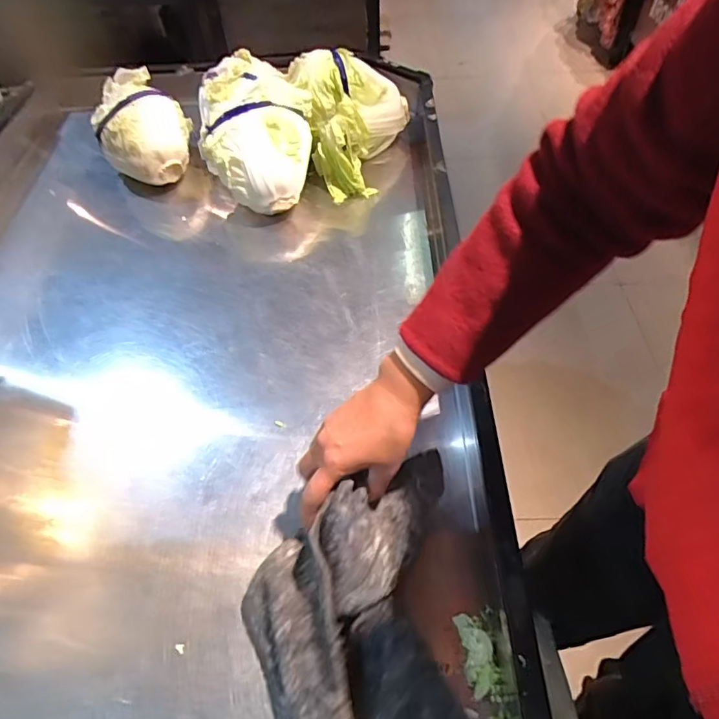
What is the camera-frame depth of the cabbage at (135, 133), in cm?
85.8
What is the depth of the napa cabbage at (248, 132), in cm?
82.9
